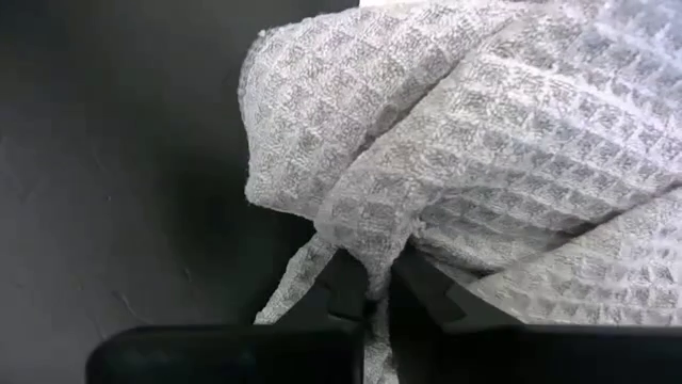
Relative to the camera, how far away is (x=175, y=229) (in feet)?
0.35

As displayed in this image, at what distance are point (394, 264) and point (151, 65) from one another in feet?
0.29

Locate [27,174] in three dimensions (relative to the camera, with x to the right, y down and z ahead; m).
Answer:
(-0.092, -0.006, 0.099)

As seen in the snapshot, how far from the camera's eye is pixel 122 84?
98 millimetres

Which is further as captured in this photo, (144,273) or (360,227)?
(144,273)

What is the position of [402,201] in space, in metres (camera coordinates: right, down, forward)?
(0.015, 0.002, 0.084)

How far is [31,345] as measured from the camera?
0.11 meters

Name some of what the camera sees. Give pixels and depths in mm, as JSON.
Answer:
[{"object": "towel", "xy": [368, 261], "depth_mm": 86}, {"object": "cloth", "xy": [448, 160], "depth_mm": 82}]

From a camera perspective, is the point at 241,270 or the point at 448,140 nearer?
the point at 448,140

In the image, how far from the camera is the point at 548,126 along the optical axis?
82mm

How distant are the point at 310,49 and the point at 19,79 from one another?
0.08 meters

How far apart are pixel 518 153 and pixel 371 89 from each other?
0.04 metres

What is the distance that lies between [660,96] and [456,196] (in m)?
0.06

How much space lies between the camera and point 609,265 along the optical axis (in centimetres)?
9.7

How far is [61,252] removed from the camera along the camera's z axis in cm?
10.4

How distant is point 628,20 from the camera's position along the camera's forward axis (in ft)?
0.26

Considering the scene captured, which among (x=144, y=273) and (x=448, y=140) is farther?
(x=144, y=273)

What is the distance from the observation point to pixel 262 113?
0.297 feet
